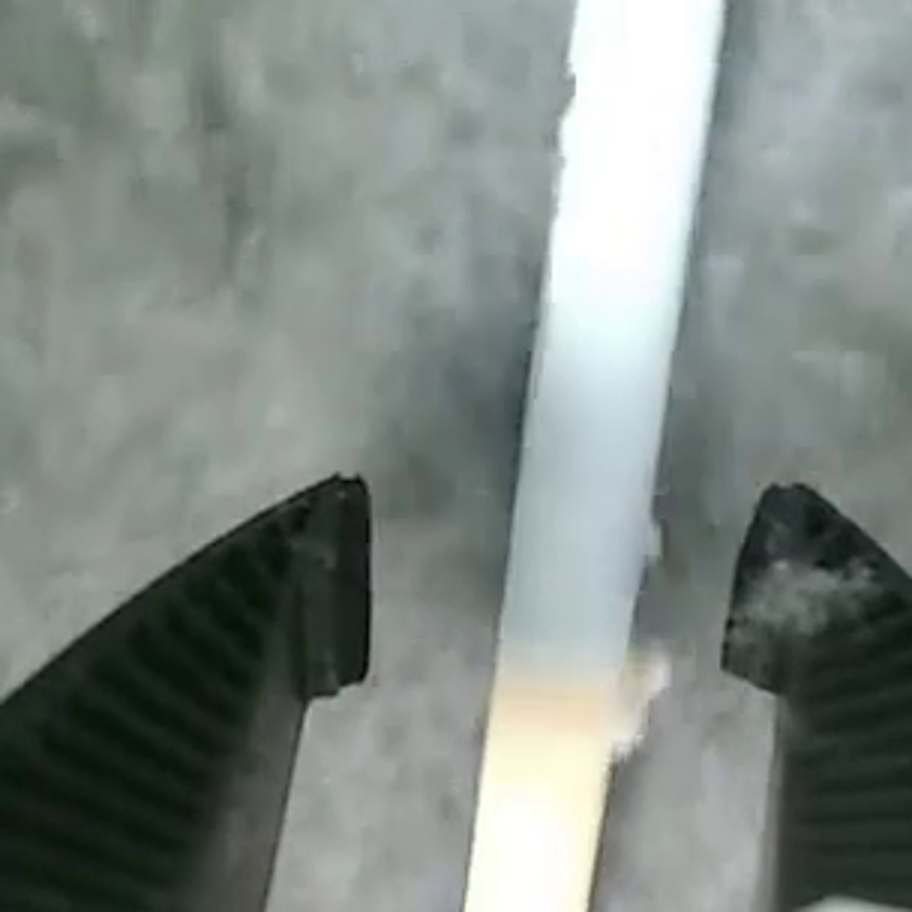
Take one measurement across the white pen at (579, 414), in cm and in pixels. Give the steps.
True span ≈ 1.3 cm
Edge pixels: (527, 408), (664, 424)
Span in pixels = √((664 − 527)² + (424 − 408)²) = 138 px
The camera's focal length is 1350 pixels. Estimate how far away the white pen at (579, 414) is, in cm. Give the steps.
Distance = focal length × true span / span in pixels = 1350 × 1.3 / 138 = 12.7 cm
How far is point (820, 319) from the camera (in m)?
0.128
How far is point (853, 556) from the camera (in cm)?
11.3
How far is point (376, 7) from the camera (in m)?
0.120
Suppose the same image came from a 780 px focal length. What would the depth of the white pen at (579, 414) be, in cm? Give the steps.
Distance = focal length × true span / span in pixels = 780 × 1.3 / 138 = 7.3 cm
